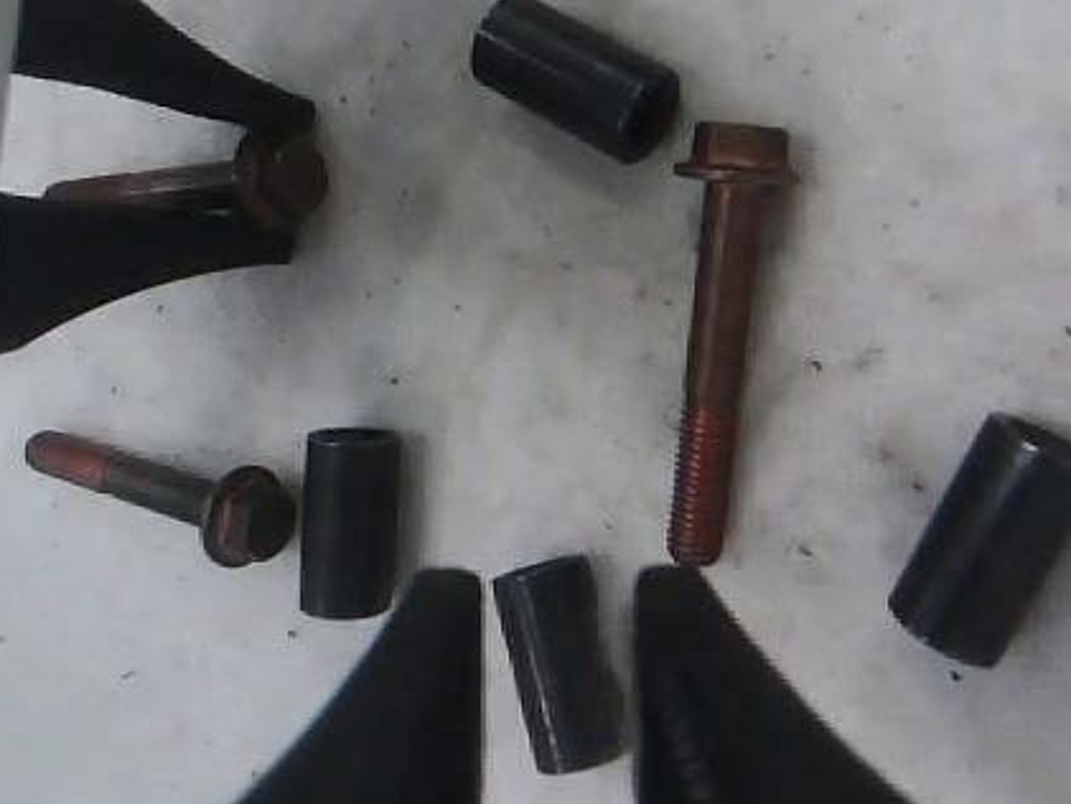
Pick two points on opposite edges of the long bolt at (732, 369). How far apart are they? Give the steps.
Real size ≈ 6.5 cm
Edges: (728, 513), (739, 126)
Size in the image = √((739 − 728)² + (513 − 126)²) = 387 px
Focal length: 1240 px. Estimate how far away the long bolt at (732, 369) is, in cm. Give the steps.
Depth = focal length × real size / size in the image = 1240 × 6.5 / 387 = 20.8 cm
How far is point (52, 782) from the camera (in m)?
0.286
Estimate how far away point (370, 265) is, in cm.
24.4
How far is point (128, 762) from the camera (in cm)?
27.5
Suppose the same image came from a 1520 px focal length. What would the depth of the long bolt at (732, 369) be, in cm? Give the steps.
Depth = focal length × real size / size in the image = 1520 × 6.5 / 387 = 25.5 cm
